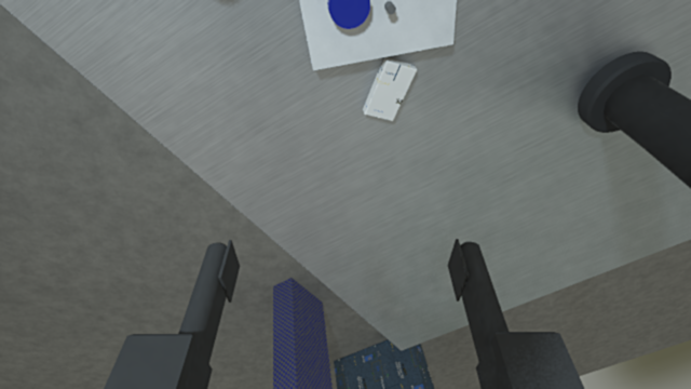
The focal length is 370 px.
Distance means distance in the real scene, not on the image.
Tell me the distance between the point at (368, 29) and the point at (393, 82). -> 60 millimetres
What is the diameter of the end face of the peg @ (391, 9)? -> 8 millimetres
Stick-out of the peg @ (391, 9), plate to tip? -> 11 millimetres
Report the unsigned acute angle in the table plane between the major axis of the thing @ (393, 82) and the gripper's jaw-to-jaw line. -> 71 degrees
